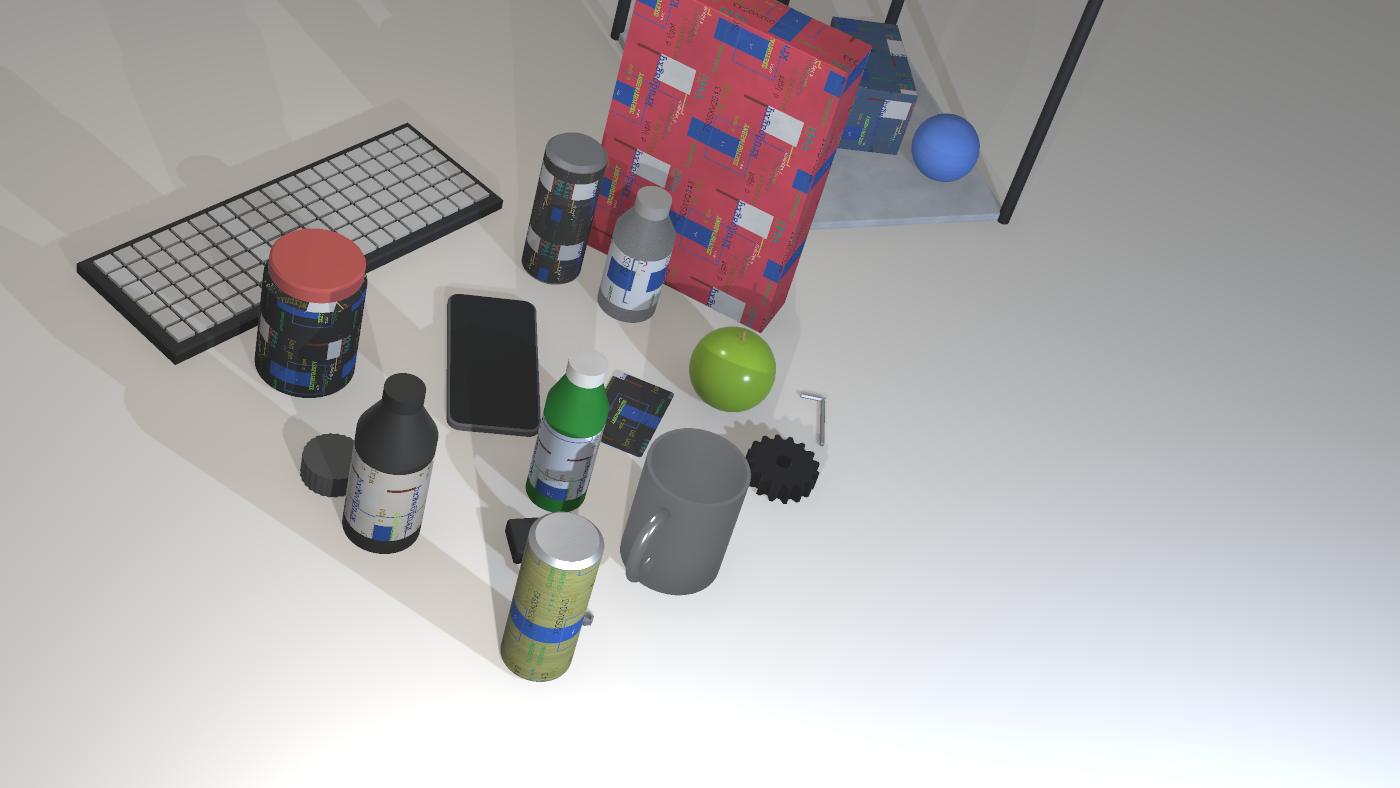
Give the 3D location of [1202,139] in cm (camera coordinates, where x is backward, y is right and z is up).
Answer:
(-218.8, 53.9, 27.3)

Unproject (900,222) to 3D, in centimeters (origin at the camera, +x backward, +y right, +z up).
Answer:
(-195.8, 19.2, 16.5)

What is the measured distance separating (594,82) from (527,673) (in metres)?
0.748

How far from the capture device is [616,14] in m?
2.056

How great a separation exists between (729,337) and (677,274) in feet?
0.455

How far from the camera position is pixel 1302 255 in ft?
6.811

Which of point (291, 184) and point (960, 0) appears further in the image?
point (960, 0)

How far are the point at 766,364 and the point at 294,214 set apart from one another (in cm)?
42.9

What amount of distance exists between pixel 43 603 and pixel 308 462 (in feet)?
0.734

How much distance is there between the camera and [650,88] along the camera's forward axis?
1705 mm

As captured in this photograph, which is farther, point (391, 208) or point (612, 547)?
point (391, 208)

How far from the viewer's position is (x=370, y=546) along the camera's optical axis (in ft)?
5.003

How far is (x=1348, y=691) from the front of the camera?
65.11 inches

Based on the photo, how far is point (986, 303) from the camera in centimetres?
190.6

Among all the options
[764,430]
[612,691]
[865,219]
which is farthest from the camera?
[865,219]

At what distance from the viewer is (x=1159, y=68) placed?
2.271 meters

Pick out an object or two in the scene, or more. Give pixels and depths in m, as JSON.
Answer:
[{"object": "jar", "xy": [310, 313], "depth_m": 1.555}, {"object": "keyboard", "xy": [231, 239], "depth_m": 1.713}]

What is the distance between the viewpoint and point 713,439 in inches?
61.16
